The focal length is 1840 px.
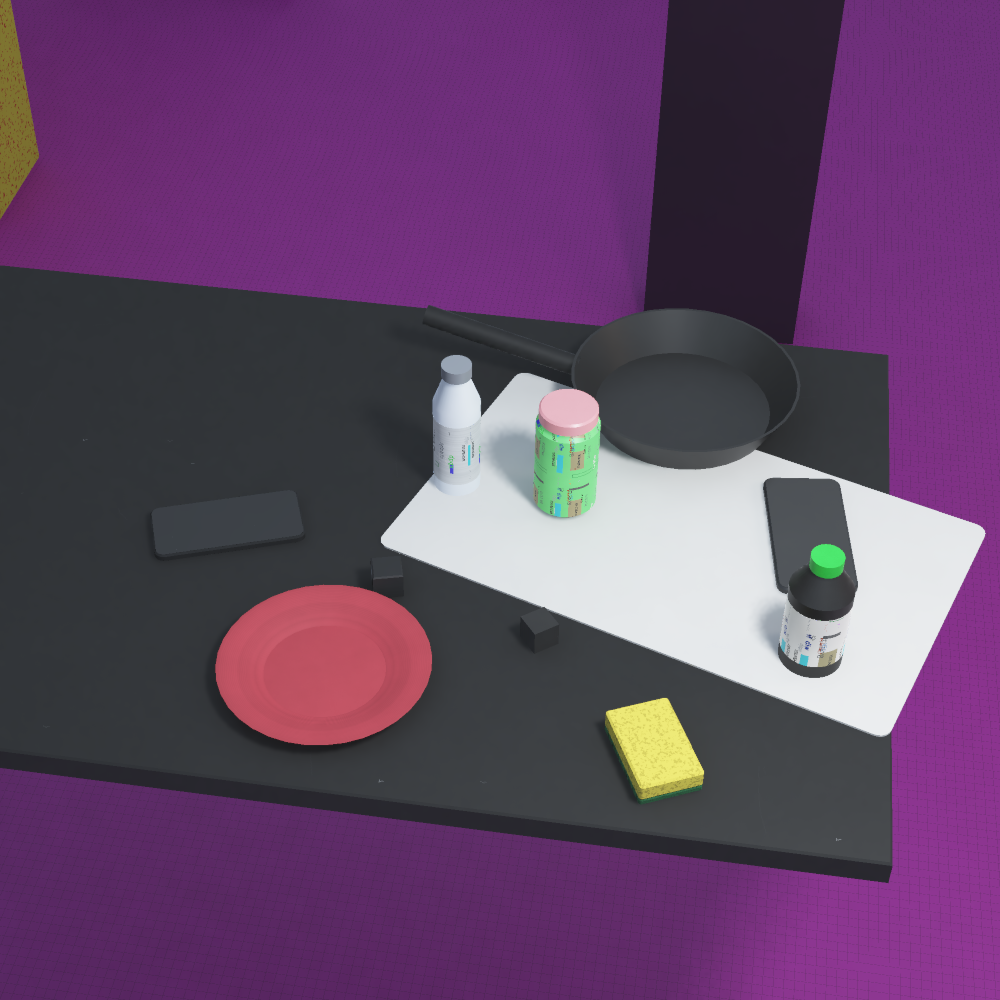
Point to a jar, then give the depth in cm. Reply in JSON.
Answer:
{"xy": [566, 453], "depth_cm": 176.8}

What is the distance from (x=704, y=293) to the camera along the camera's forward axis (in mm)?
3294

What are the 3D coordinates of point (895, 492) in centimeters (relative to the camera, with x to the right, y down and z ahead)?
(65.7, -1.2, 305.3)

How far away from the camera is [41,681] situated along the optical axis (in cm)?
166.8

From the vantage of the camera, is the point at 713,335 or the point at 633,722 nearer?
the point at 633,722

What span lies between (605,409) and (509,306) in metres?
1.494

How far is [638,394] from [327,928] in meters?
0.891

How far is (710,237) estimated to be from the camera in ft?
10.537

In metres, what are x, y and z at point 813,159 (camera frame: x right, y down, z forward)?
(0.525, -0.570, 3.077)

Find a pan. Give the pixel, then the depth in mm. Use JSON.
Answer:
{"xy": [667, 381], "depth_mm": 1987}

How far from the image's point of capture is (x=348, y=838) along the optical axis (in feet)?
8.269

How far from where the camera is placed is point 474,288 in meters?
3.459

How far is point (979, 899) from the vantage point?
2.459m

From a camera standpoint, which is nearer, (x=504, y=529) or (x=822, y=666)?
(x=822, y=666)

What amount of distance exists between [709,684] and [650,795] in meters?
0.150

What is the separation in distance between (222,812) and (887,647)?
1.163m

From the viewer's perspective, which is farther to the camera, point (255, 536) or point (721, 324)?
point (721, 324)

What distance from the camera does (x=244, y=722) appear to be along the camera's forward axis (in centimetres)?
161.4

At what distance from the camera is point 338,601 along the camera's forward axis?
5.674ft
